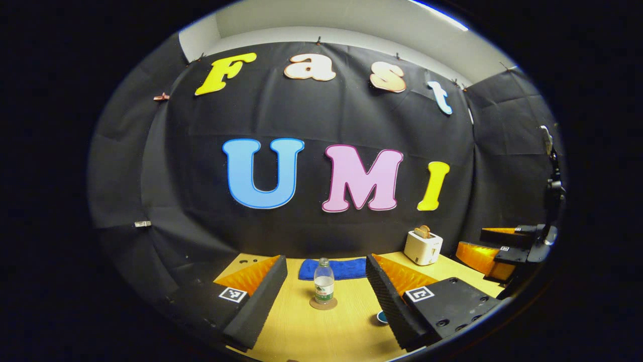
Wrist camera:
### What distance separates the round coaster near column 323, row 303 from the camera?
about 38.6 cm

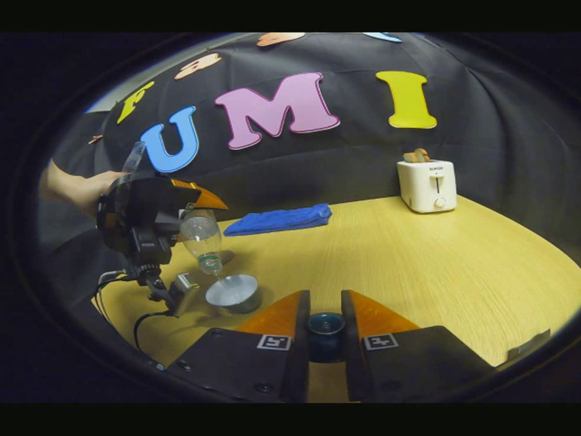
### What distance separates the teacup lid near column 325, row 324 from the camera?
about 9.8 cm

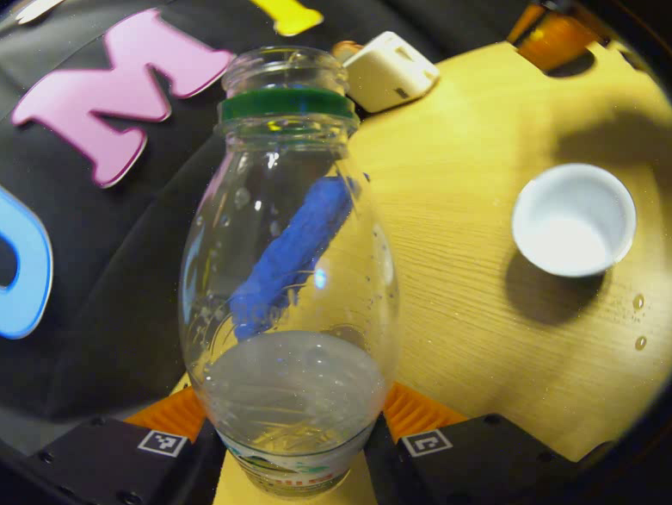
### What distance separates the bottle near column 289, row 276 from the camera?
about 6.1 cm

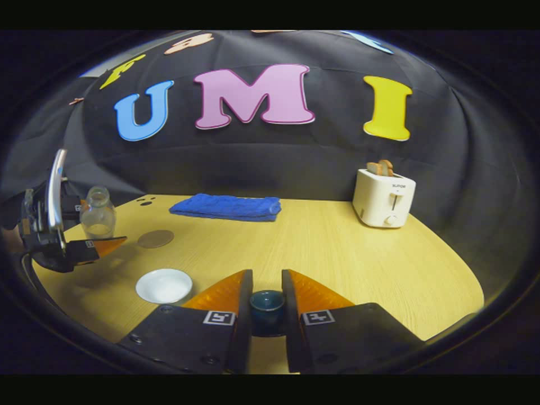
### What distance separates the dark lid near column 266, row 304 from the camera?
about 9.4 cm

